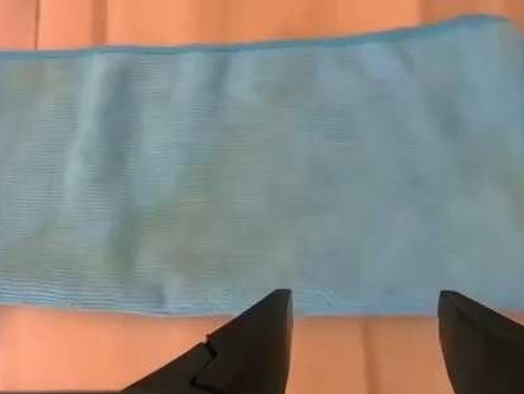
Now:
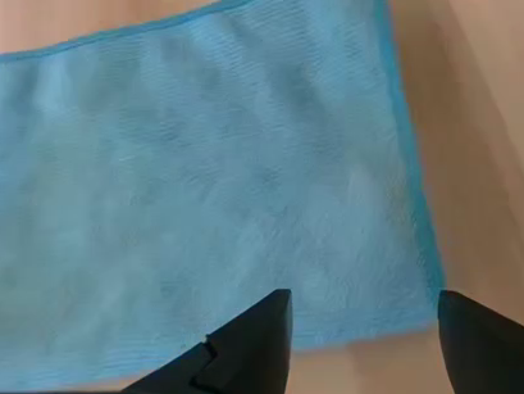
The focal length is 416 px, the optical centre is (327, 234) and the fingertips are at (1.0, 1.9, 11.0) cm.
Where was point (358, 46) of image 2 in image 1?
[504, 89]
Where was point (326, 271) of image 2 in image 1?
[465, 259]
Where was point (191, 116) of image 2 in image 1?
[358, 122]
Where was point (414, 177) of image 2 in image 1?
out of view
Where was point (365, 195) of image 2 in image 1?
[499, 207]
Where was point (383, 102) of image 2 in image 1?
[519, 135]
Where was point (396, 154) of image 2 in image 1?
out of view
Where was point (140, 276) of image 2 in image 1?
[307, 239]
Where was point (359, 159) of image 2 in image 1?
[496, 178]
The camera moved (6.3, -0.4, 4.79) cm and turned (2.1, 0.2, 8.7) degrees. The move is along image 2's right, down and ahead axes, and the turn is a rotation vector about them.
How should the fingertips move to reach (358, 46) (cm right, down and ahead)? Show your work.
In image 1: (504, 89)
Lens distortion: small
With the camera's turn undone = (504, 89) rotated by (-2.1, -0.2, -8.7) degrees = (478, 82)
Shift in x = 478 − 358 = 120 px
Pixels from centre = 478 − 327 = 151 px
Depth = (focal length × move right − pixels from centre × move ahead) ÷ shift = (416 × 6.3 − 151 × 4.79) ÷ 120 = (2620.8 − 723.29) ÷ 120 = 1897.51 ÷ 120 = 15.8 cm
Right of the camera = (x − centre x) × depth ÷ focal length = (358 − 327) × 15.8 ÷ 416 = 1.2 cm
Down from the camera = (y − centre y) × depth ÷ focal length = (46 − 234) × 15.8 ÷ 416 = -7.1 cm
Offset = (right, down, depth) − fingertips = (1.2, -7.1, 15.8) − (1.0, 1.9, 11.0) = (0.2, -9.0, 4.8) cm
Between the fingers? no
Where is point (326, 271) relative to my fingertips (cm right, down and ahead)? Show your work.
In image 1: (465, 259)
Lens distortion: small
With the camera's turn undone = (465, 259) rotated by (-2.1, -0.2, -8.7) degrees = (467, 253)
Shift in x = 467 − 326 = 141 px
Pixels from centre = 467 − 327 = 140 px
Depth = (focal length × move right − pixels from centre × move ahead) ÷ shift = (416 × 6.3 − 140 × 4.79) ÷ 141 = (2620.8 − 670.6) ÷ 141 = 1950.2 ÷ 141 = 13.8 cm
Right of the camera = (x − centre x) × depth ÷ focal length = (326 − 327) × 13.8 ÷ 416 = 0.0 cm
Down from the camera = (y − centre y) × depth ÷ focal length = (271 − 234) × 13.8 ÷ 416 = 1.2 cm
Offset = (right, down, depth) − fingertips = (0.0, 1.2, 13.8) − (1.0, 1.9, 11.0) = (-1.0, -0.7, 2.8) cm
Between the fingers? no
